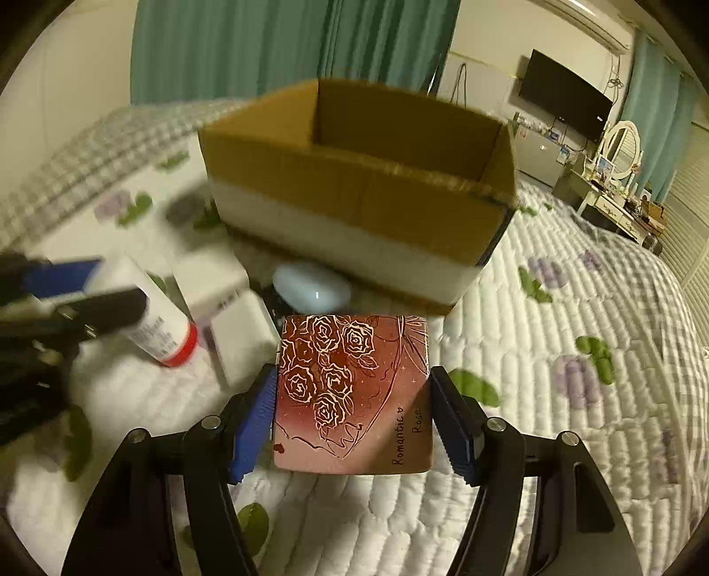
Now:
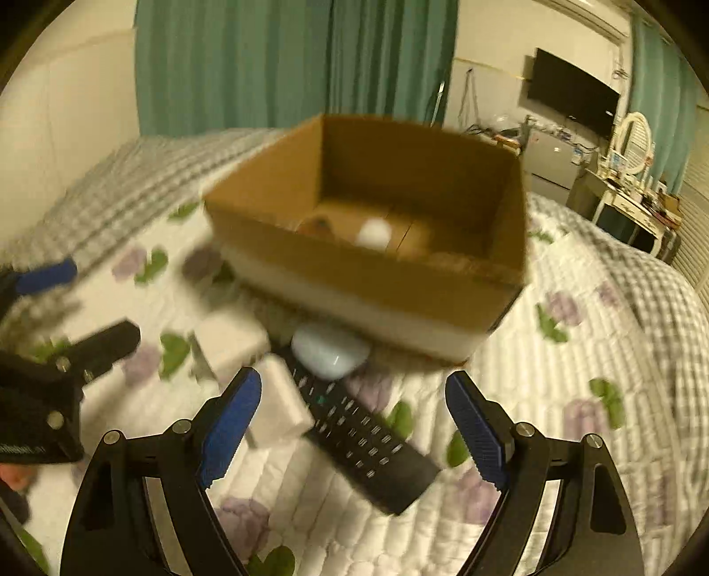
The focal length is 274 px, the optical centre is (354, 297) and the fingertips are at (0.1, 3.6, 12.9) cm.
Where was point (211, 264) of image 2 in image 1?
[194, 211]
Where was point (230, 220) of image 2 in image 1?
[225, 148]
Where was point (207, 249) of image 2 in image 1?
[191, 197]
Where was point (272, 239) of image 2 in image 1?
[266, 164]
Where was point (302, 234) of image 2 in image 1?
[298, 153]
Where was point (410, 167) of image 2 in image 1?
[401, 131]
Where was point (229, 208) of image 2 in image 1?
[224, 137]
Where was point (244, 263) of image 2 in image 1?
[230, 200]
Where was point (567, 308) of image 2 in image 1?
[551, 271]
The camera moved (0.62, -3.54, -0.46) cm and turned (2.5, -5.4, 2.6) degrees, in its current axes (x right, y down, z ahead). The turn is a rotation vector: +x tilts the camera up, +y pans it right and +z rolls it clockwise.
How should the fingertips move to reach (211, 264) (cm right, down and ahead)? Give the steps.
Same point in image 1: (194, 211)
Lens distortion: too large to triangulate
Estimated depth ≈ 24.9 cm
Right of the camera ≈ -14.5 cm
Down from the camera ≈ -3.3 cm
Offset = (right, down, depth) − fingertips = (-14.5, -3.3, 24.9) − (0.1, 3.6, 12.9) = (-14.6, -6.9, 12.0) cm
Between the fingers? no
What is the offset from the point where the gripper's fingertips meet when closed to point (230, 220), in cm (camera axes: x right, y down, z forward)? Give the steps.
Same point in image 1: (225, 148)
Lens distortion: too large to triangulate
Estimated depth ≈ 16.3 cm
Right of the camera ≈ -8.2 cm
Down from the camera ≈ -5.1 cm
Offset = (right, down, depth) − fingertips = (-8.2, -5.1, 16.3) − (0.1, 3.6, 12.9) = (-8.3, -8.7, 3.4) cm
Between the fingers? no
